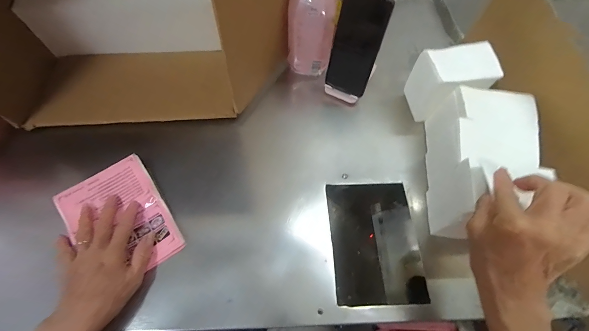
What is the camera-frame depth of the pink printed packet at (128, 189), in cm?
39.0
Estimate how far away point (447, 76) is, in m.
0.433
